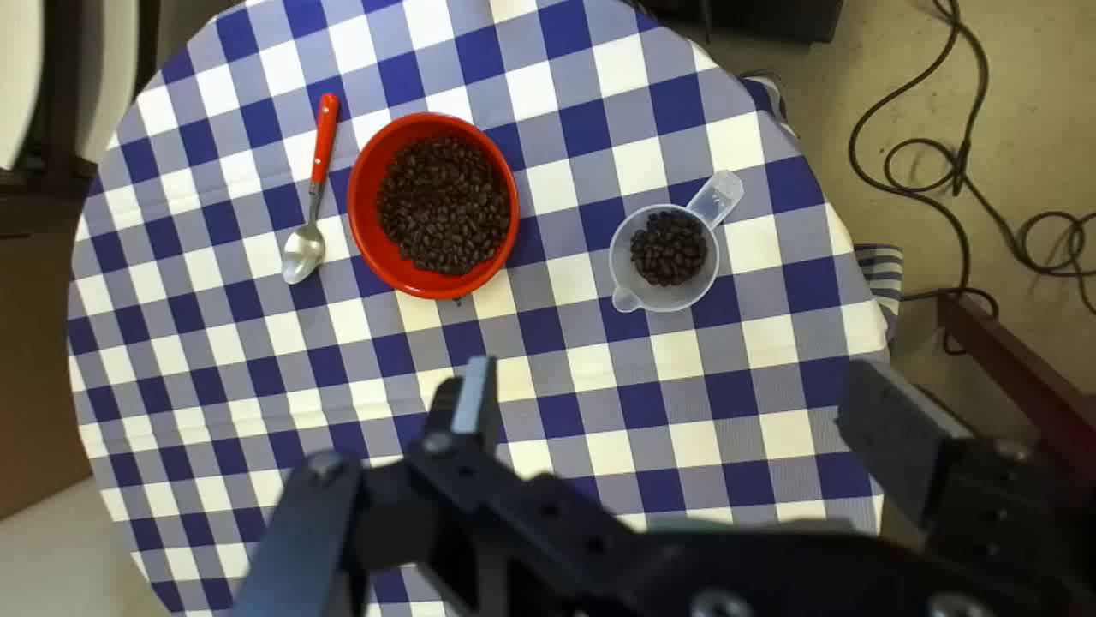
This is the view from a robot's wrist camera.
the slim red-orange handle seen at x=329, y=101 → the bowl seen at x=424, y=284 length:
20.3 cm
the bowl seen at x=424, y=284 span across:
15.4 cm
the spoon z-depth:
65.0 cm
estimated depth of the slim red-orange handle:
60.6 cm
